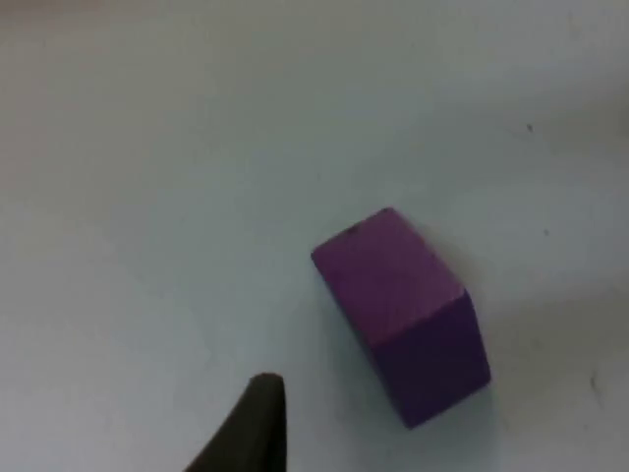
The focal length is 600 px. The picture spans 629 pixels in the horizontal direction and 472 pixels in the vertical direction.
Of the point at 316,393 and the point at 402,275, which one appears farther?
the point at 316,393

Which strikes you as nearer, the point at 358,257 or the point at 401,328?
the point at 401,328

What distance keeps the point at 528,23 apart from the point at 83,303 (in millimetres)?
163

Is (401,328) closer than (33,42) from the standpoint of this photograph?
Yes

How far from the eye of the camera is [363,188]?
0.184 m

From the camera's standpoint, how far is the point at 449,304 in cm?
14.8

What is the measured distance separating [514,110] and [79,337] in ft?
0.490

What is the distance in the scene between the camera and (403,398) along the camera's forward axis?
16.0 cm

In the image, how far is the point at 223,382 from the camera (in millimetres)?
176

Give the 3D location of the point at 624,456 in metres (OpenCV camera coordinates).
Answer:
(0.094, 0.062, 0.183)

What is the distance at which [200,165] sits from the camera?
0.595 feet

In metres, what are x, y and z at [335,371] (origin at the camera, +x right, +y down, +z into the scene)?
(0.007, 0.035, 0.179)

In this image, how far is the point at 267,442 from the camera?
87 millimetres

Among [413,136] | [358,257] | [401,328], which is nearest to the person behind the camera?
[401,328]

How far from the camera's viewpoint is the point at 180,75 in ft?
0.599

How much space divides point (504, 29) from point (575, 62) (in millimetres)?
25

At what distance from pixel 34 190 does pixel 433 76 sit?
12.6 centimetres

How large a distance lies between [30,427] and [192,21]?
128mm

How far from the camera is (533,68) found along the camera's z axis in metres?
0.192

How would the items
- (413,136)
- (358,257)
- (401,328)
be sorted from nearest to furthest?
(401,328) → (358,257) → (413,136)

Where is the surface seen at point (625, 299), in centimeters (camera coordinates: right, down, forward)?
(9.7, 1.4, 18.7)

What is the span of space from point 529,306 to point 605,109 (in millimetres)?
68

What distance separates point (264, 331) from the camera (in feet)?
0.585
